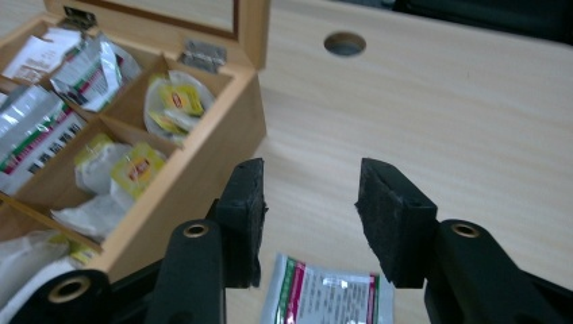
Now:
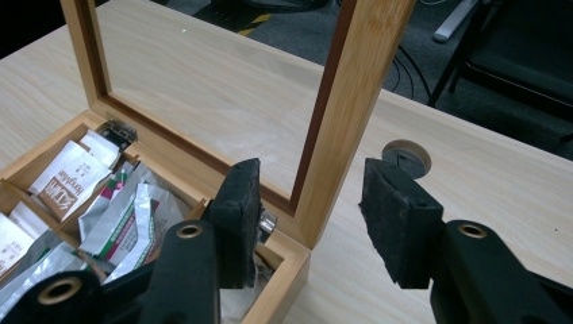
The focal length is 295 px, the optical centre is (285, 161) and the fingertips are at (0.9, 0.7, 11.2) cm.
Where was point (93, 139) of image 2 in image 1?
[55, 34]
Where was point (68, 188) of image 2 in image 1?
[37, 68]
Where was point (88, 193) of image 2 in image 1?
[56, 64]
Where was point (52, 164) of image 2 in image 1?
[18, 56]
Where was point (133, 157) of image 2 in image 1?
[93, 35]
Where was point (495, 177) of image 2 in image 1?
[420, 47]
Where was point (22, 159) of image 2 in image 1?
out of view
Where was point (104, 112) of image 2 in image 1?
[61, 7]
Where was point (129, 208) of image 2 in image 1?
[96, 62]
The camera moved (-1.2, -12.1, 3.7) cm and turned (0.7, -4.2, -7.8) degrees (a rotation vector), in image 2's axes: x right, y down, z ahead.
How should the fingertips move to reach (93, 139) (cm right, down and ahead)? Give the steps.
Match in image 1: (55, 34)
Lens distortion: small
With the camera's turn undone = (55, 34) rotated by (-0.7, 4.2, 7.8) degrees = (107, 17)
Parallax in y = 17 − 139 = -122 px
Pixels from centre = 17 − 161 = -144 px
Depth = (focal length × move down − pixels from centre × move ahead) ÷ parallax = (295 × (-12.1) − (-144) × 3.7) ÷ (-122) = (-3569.5 − (-532.8)) ÷ (-122) = -3036.7 ÷ (-122) = 24.9 cm
Right of the camera ≈ -16.4 cm
Down from the camera ≈ -1.9 cm
From the fingertips = (right, down, depth) − fingertips = (-16.4, -1.9, 24.9) − (0.9, 0.7, 11.2) = (-17.3, -2.6, 13.7) cm
Is that point where the fingertips would close? no
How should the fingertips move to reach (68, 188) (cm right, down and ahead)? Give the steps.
Match in image 1: (37, 68)
Lens distortion: small
With the camera's turn undone = (37, 68) rotated by (-0.7, 4.2, 7.8) degrees = (86, 47)
Parallax in y = 47 − 188 = -141 px
Pixels from centre = 47 − 161 = -114 px
Depth = (focal length × move down − pixels from centre × move ahead) ÷ parallax = (295 × (-12.1) − (-114) × 3.7) ÷ (-141) = (-3569.5 − (-421.8)) ÷ (-141) = -3147.7 ÷ (-141) = 22.3 cm
Right of the camera ≈ -16.7 cm
Down from the camera ≈ 2.0 cm
From the fingertips = (right, down, depth) − fingertips = (-16.7, 2.0, 22.3) − (0.9, 0.7, 11.2) = (-17.6, 1.3, 11.1) cm
Is that point where the fingertips would close? no
